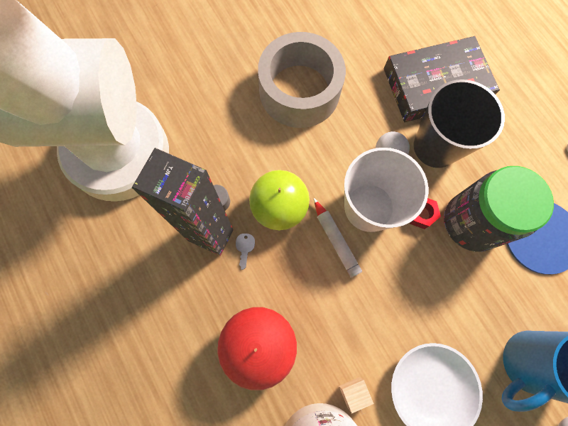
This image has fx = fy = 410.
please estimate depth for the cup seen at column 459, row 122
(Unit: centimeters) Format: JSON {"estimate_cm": 50.3}
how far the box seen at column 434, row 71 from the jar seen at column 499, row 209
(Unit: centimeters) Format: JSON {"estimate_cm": 21.2}
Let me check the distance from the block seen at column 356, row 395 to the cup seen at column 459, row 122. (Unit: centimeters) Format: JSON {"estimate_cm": 33.6}
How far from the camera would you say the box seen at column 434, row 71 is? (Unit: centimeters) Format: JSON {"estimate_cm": 51.9}
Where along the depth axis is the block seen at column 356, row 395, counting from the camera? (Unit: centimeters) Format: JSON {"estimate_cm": 42.4}
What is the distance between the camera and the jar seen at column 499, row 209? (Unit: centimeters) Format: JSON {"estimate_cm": 39.8}
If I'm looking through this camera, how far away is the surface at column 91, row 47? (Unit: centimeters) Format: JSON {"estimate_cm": 34.0}
